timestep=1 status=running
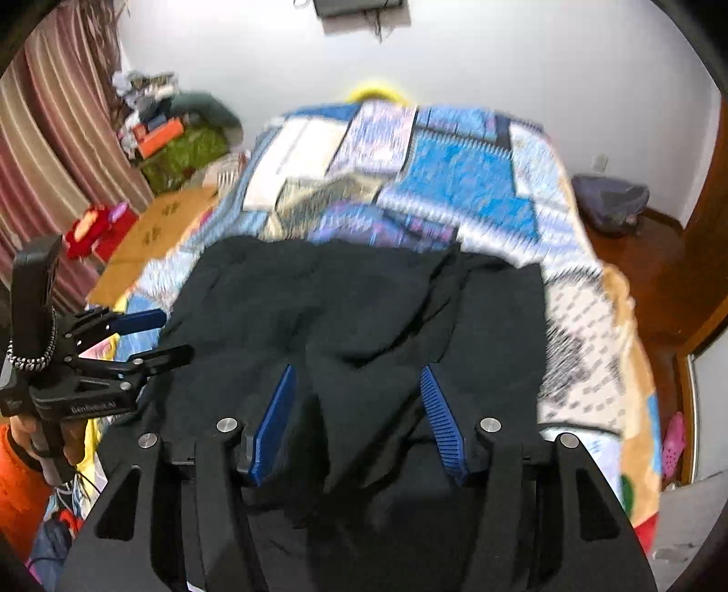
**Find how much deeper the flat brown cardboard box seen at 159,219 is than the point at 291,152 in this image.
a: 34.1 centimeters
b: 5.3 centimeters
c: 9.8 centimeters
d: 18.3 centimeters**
d

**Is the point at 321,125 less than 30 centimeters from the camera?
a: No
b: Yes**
a

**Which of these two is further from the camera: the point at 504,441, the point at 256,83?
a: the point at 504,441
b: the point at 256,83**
b

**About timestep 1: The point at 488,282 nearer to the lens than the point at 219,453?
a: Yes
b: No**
b

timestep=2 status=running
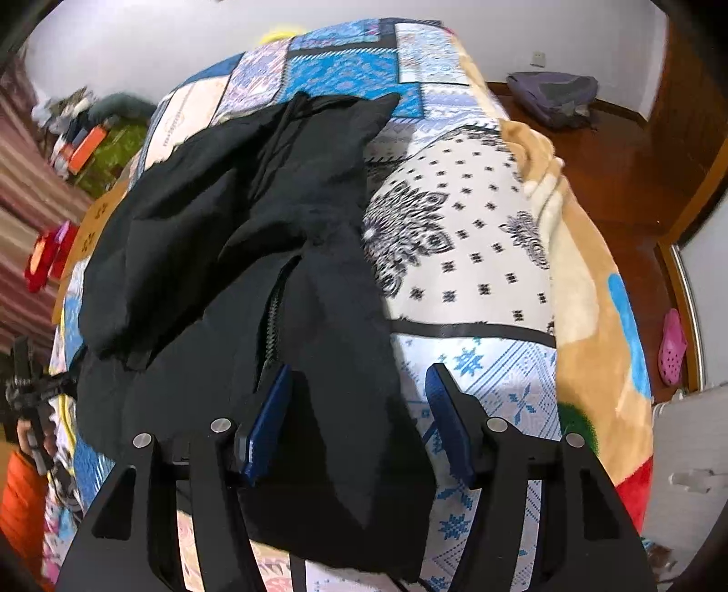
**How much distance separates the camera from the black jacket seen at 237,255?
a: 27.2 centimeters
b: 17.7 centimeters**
b

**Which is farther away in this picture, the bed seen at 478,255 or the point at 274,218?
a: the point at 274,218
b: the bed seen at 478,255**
a

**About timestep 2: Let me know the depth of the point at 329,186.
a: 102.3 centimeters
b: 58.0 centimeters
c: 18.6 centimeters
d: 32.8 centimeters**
c

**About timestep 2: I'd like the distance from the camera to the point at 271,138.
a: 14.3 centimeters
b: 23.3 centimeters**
b

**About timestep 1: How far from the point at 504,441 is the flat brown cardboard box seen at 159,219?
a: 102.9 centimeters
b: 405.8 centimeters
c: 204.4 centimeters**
a

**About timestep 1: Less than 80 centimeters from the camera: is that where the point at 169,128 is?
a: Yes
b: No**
b

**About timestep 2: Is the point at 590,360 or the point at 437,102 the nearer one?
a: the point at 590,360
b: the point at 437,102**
a

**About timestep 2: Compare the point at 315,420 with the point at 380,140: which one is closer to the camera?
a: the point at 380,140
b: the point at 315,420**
b

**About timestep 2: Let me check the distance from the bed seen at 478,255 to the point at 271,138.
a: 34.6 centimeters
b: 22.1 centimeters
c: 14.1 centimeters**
b

